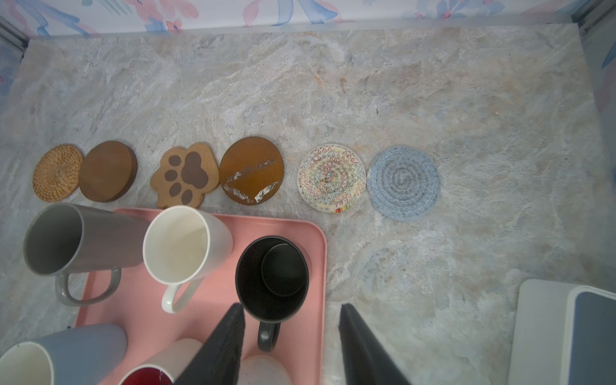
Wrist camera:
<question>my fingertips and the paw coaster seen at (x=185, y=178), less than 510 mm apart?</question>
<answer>Yes</answer>
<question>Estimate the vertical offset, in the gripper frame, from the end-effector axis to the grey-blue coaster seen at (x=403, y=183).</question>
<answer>48 mm down</answer>
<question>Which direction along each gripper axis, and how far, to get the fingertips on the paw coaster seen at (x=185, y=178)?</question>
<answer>193 mm left; 61 mm down; 285 mm forward</answer>
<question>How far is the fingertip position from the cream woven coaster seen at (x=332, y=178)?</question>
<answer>About 268 mm</answer>
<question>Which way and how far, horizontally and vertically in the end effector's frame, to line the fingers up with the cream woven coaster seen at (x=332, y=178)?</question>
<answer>57 mm right; 48 mm down</answer>
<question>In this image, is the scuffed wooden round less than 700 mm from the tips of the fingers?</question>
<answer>Yes</answer>
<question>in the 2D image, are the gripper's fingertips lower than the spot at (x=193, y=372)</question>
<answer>No</answer>
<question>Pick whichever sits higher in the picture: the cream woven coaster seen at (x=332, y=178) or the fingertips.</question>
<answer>The cream woven coaster seen at (x=332, y=178)</answer>
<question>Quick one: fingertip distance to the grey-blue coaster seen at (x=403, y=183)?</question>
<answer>About 295 mm</answer>
